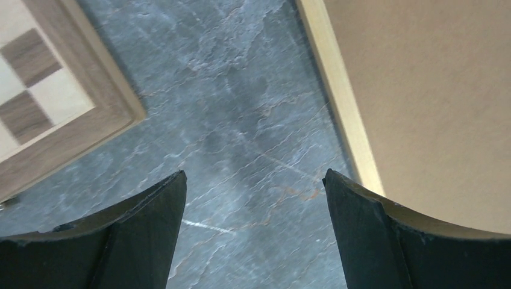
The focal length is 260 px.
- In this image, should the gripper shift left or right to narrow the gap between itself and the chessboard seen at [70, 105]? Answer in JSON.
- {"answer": "left"}
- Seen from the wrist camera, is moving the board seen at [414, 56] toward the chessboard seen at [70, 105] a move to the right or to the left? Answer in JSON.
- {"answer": "left"}
